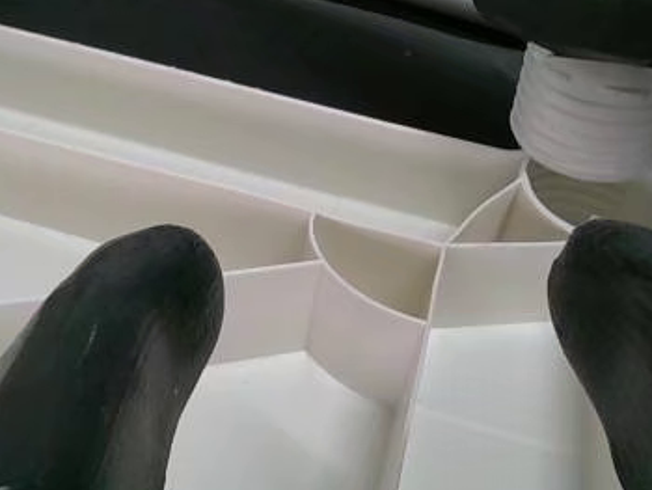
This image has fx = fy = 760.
Is the point at [261, 237] nearer the camera than the point at [149, 75] is?
A. No
B. Yes
B.
is the camera less than 300 mm away from the corner socket near [591, 205]
A. Yes
B. No
A.
Estimate the distance between the camera and the point at [604, 194].
A. 58 mm
B. 115 mm
C. 228 mm
D. 29 mm
C.
How far off is the point at [155, 477] from whoever took this picture?
A. 319 mm
B. 76 mm
C. 198 mm
D. 123 mm
B.
the point at [576, 302] vs the point at [468, 187], which is further away
A. the point at [468, 187]
B. the point at [576, 302]
A.
distance from camera to the point at [30, 79]?
A. 462 mm
B. 250 mm
B.
Between the corner socket near [591, 205] and the point at [261, 237], how far is it?
A. 219 mm
B. 101 mm
C. 69 mm
D. 149 mm
B.
